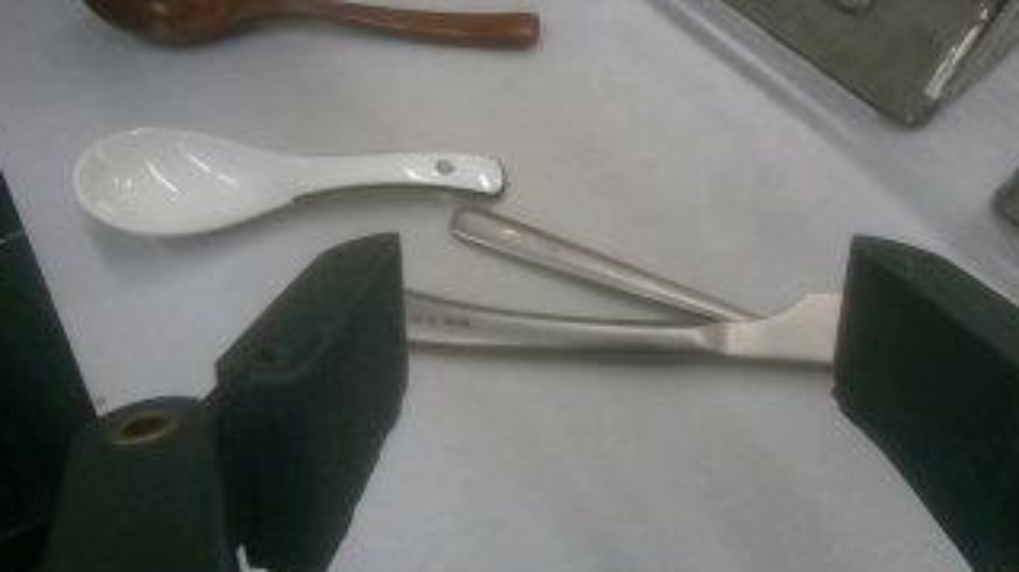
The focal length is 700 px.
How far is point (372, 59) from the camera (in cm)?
27.3
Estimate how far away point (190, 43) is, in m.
0.279
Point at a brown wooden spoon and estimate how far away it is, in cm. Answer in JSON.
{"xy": [170, 1], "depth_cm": 26.9}
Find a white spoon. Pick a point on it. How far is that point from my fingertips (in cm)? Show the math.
Where the fingertips would meet: pixel (613, 271), depth: about 11.2 cm
White spoon: pixel (167, 180), depth: about 22.5 cm
Forward = object depth - fingertip depth = 22.5 - 11.2 = 11.3 cm
Right of the fingertips: about -13.6 cm
Down from the fingertips: about -2.3 cm
Straight-line distance = sqrt(forward^2 + right^2 + down^2) = sqrt(11.3^2 + (-13.6)^2 + (-2.3)^2) = 17.8 cm
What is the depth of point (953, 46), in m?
0.216
